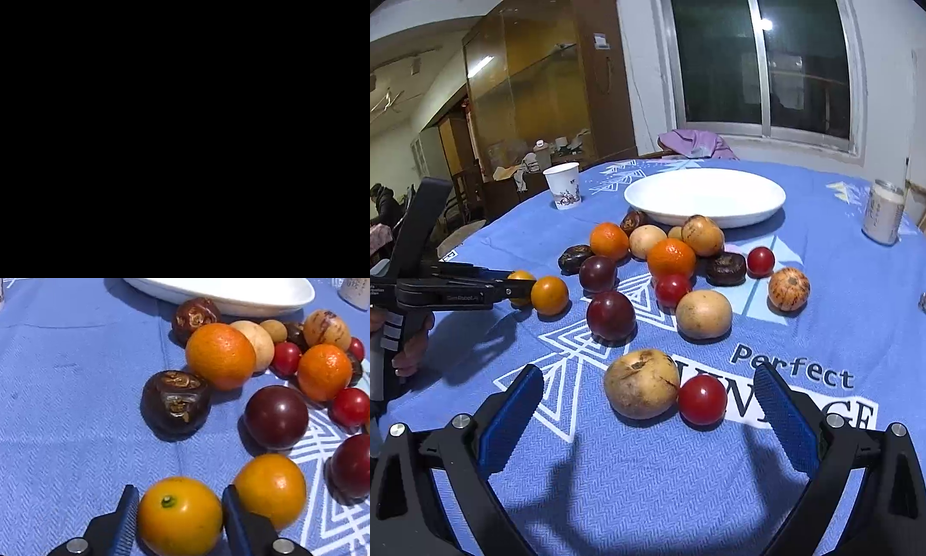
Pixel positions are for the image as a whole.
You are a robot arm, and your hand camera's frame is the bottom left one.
required jaw opening for the dark plum at column 277, row 417 (centimeters):
4
est. distance the red plum at column 359, row 465 to the yellow-orange citrus at column 179, row 519 (centimeters):
11
the yellow-orange citrus at column 179, row 519/the dark plum at column 277, row 417 farther from lens:
dark plum
